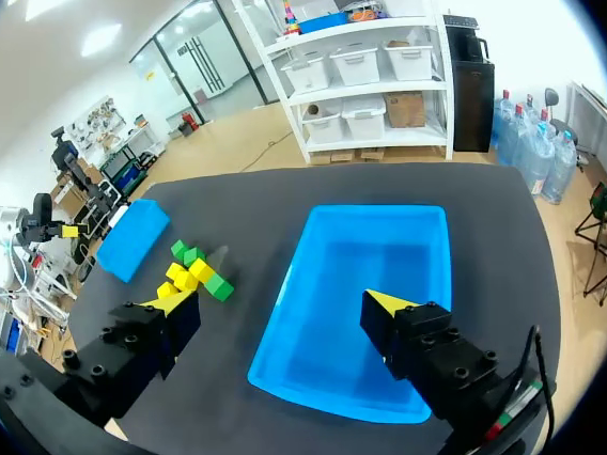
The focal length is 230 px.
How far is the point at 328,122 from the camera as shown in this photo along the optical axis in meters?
1.41

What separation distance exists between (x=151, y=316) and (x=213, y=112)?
4320mm

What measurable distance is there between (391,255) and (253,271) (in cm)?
21.2

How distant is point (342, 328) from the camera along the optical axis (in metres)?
0.25

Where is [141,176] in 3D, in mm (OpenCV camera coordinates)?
(-2898, -884, 3231)

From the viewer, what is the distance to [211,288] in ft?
1.06

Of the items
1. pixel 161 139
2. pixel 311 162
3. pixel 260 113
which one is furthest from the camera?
pixel 161 139

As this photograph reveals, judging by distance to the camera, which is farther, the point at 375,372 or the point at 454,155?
the point at 454,155

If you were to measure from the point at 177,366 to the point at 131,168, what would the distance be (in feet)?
14.11

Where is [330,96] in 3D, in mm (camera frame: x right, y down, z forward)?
(182, -816, 1241)

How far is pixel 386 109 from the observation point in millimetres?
1337

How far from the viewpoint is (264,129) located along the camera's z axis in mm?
2505

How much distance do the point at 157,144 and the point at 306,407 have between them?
509.2cm

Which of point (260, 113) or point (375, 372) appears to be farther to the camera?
point (260, 113)

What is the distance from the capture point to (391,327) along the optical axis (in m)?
0.08

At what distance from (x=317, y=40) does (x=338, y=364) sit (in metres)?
1.89

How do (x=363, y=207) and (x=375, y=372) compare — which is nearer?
(x=375, y=372)

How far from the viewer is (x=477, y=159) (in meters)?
1.16

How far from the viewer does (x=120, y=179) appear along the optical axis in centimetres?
301.6

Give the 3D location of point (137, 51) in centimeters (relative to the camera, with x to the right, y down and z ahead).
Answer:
(-308.3, -329.5, 236.2)

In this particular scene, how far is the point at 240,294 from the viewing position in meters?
0.34

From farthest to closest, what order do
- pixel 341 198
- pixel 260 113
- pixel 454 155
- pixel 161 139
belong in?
pixel 161 139, pixel 260 113, pixel 454 155, pixel 341 198

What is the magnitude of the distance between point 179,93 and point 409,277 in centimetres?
453.9
